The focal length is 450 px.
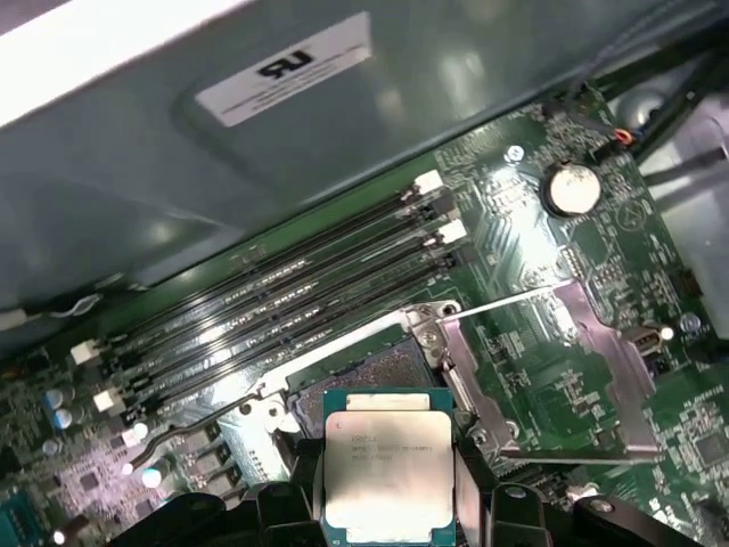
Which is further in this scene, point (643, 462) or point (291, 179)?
point (643, 462)

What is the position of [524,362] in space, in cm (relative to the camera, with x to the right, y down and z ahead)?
(6.7, 3.5, 18.7)

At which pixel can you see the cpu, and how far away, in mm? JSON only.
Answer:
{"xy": [388, 449], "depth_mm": 151}

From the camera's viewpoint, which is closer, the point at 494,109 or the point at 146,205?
the point at 146,205

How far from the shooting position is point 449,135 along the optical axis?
18.1cm

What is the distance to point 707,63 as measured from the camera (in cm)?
19.1

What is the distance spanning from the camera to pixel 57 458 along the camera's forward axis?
0.19 meters

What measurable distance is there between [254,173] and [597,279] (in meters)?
0.14

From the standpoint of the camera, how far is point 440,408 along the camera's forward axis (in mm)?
156

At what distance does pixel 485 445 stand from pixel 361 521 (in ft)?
0.20

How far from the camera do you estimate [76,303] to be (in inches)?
6.47

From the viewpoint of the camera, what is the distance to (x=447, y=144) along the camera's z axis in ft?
0.61

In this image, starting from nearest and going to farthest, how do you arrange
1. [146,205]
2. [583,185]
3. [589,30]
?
[146,205], [589,30], [583,185]

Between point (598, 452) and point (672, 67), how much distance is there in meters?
0.17

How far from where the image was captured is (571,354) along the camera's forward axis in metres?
0.19

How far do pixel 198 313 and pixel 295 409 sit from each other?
5.6 cm

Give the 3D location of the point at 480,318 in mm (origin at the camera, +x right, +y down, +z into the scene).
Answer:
(49, 17, 187)

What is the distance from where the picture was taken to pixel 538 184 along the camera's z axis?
18.6 centimetres
